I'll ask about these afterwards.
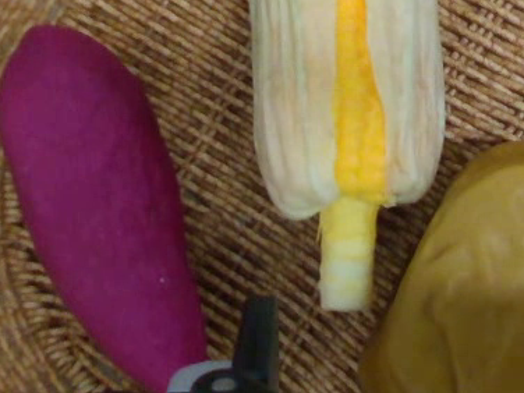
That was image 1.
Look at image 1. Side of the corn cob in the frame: right.
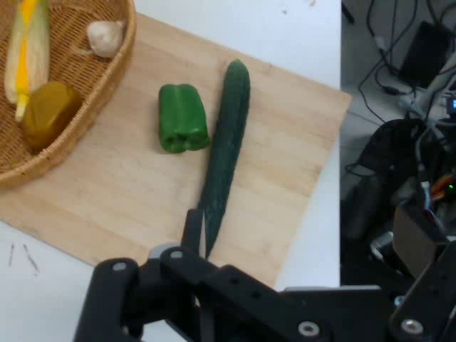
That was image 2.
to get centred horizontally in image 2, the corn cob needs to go right.
